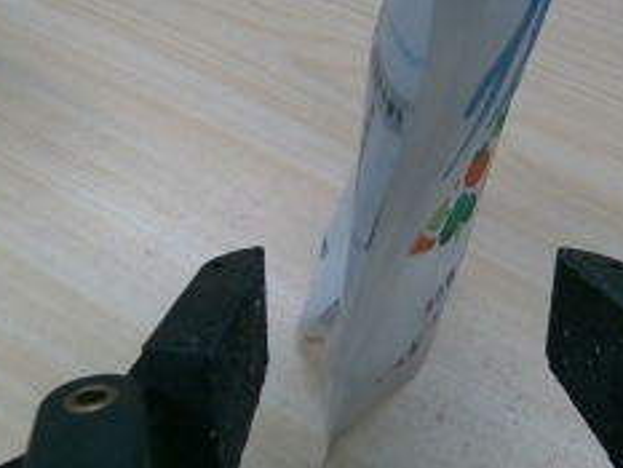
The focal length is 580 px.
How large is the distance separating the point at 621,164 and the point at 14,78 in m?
0.243

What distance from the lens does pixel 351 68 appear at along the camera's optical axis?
0.253 metres

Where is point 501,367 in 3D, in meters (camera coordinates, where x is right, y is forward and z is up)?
(0.058, 0.171, -0.041)

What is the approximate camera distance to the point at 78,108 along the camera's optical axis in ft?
0.749

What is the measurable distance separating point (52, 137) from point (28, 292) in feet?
0.216

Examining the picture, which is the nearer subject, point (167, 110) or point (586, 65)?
point (167, 110)

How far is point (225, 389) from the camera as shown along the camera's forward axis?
0.077m

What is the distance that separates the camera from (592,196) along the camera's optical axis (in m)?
0.215

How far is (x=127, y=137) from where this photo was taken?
0.221m

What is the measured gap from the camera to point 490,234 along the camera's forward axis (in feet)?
0.662

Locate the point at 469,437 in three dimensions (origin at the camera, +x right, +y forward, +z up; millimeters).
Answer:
(44, 157, -57)

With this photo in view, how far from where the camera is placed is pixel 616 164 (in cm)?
22.7

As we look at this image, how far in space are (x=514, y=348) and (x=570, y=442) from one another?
31mm

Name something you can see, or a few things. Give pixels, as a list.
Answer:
- pouch (437, 135)

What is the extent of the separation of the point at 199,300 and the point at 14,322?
11.4 centimetres

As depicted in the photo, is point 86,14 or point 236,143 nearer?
point 236,143

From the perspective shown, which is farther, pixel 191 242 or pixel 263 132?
pixel 263 132

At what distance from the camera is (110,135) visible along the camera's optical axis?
0.725 ft
